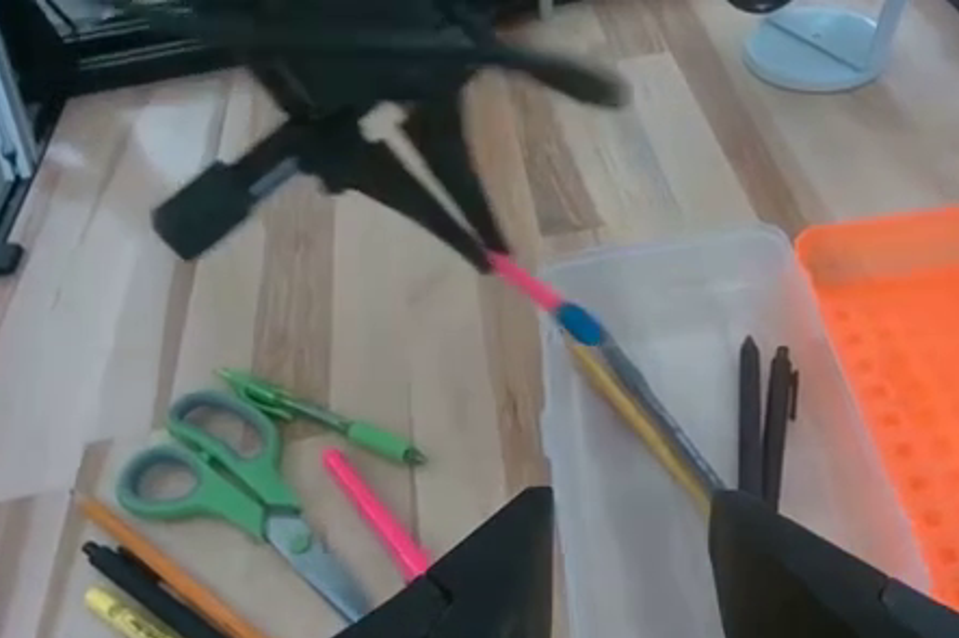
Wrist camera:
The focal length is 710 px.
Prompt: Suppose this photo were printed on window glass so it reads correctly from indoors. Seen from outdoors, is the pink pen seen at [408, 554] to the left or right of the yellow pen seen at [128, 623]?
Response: left

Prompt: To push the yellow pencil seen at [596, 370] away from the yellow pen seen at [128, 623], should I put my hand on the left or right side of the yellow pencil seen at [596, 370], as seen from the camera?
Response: left

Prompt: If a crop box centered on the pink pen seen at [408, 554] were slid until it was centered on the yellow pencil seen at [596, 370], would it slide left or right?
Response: right

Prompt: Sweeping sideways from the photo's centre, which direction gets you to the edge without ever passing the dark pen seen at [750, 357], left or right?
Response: left

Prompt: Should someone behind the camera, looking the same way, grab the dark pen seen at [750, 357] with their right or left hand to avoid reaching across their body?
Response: right

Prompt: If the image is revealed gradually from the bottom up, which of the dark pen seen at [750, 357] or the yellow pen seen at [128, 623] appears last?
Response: the dark pen

